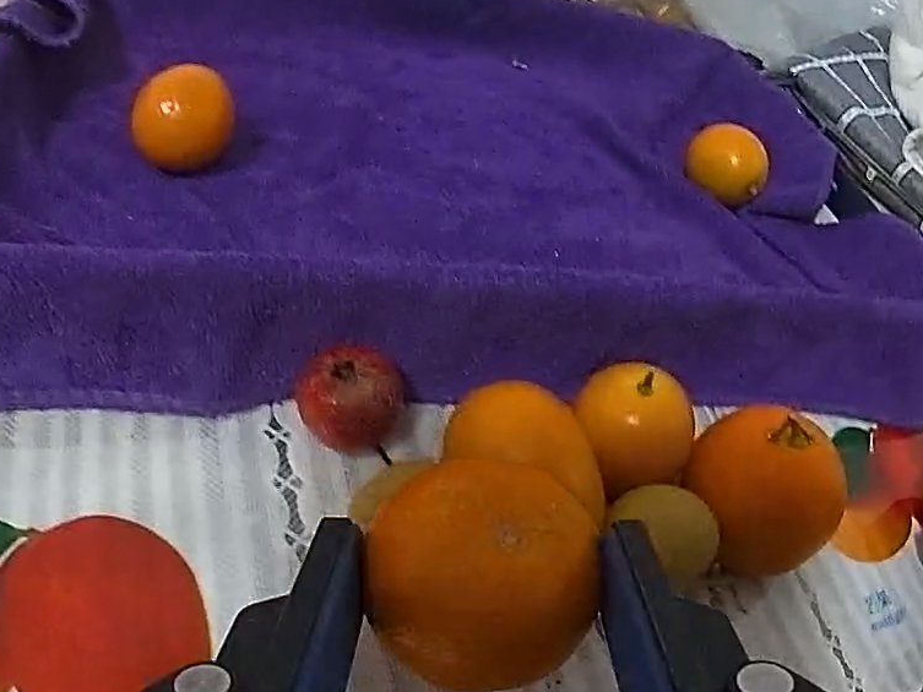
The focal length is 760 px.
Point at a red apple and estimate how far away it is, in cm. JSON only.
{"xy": [349, 398], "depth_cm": 15.7}
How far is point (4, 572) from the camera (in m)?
0.123
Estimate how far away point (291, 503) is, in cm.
15.6
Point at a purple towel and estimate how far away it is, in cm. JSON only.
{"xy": [369, 222], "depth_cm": 22.1}
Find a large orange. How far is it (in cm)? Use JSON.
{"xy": [479, 577], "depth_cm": 10.4}
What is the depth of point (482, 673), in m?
0.104
